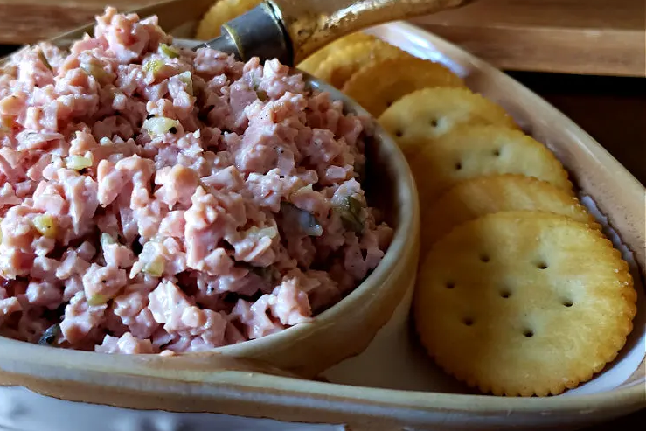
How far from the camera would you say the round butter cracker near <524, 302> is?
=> 244 mm.
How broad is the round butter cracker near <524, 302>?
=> 48 mm.
